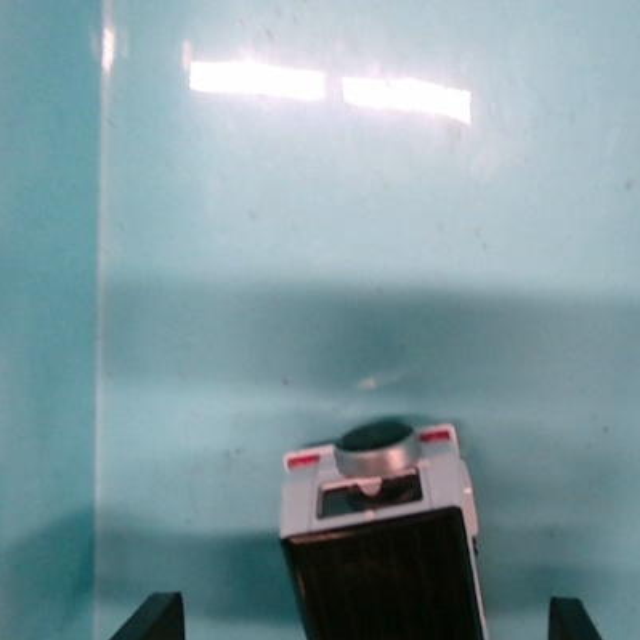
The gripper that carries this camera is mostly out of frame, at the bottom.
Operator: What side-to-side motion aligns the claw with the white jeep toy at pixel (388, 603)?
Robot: Right 0.5cm
